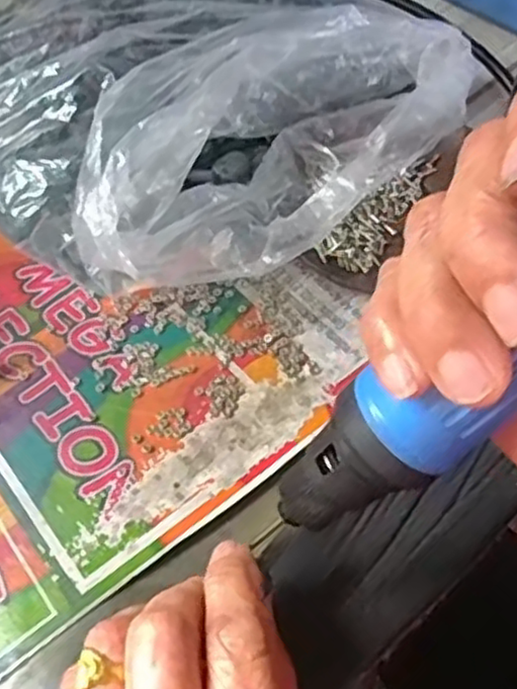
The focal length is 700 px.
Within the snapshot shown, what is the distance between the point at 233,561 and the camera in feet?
0.718

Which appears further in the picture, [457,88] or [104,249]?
[457,88]

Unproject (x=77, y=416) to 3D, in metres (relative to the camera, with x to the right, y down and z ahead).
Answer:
(-0.079, 0.031, 0.305)

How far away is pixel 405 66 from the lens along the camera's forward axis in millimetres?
390

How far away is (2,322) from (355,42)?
0.776 feet

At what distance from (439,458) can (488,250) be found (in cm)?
5.7

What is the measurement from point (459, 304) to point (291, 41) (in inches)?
9.95

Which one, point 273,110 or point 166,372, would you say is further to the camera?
point 273,110

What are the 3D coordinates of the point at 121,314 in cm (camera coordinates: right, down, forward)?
(-6.6, -1.5, 33.4)

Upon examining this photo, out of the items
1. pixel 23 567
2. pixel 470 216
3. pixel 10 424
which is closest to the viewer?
pixel 470 216

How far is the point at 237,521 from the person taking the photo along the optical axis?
0.279 m

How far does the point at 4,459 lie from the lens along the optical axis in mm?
294

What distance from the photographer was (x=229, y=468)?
28.8 centimetres

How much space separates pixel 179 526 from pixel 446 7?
0.398 meters

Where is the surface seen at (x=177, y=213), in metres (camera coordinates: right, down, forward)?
(-0.037, -0.059, 0.317)

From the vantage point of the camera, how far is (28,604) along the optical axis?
260mm

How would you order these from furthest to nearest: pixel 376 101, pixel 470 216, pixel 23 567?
pixel 376 101 → pixel 23 567 → pixel 470 216

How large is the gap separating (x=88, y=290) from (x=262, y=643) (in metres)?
0.202

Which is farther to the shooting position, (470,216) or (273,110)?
(273,110)

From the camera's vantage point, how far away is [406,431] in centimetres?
17.8

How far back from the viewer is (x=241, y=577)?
8.32 inches

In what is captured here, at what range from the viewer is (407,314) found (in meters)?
0.163

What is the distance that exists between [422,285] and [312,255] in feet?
0.585
